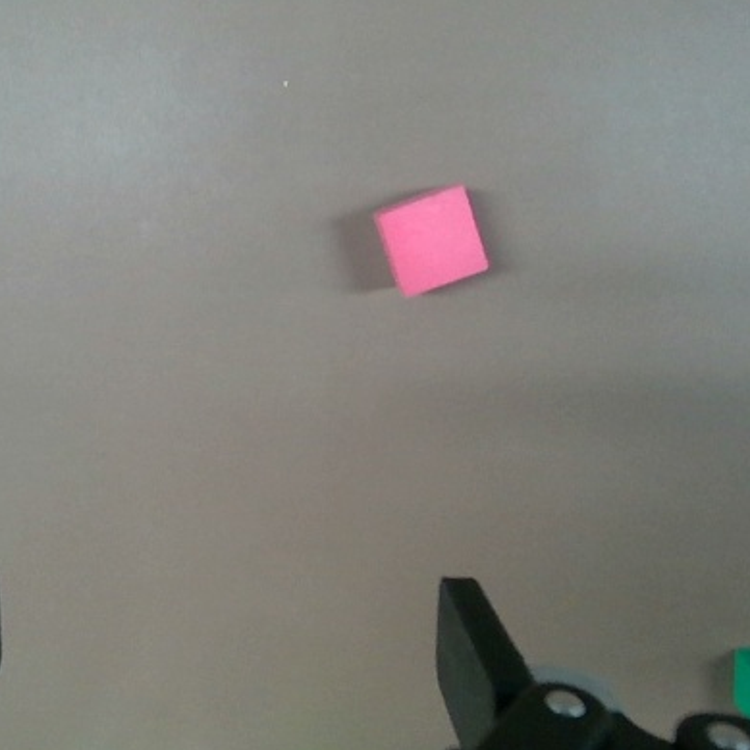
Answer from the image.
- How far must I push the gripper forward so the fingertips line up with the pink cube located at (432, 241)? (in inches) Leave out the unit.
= 13.7
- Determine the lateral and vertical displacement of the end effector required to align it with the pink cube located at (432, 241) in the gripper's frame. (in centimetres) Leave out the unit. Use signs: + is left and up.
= (-12.1, 9.5)
